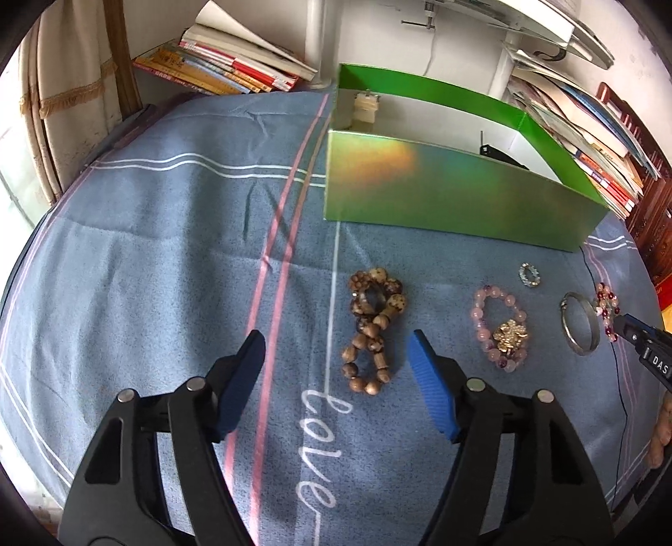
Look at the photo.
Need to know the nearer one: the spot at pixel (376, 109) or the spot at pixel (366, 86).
the spot at pixel (376, 109)

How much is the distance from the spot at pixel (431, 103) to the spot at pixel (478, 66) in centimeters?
27.0 cm

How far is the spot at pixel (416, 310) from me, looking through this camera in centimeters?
15.2 cm

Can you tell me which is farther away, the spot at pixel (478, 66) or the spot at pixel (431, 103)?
the spot at pixel (478, 66)

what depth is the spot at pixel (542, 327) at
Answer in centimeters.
14.7 cm

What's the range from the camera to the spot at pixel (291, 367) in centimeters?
12.8 cm

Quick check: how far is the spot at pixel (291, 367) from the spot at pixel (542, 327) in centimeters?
18.4 cm

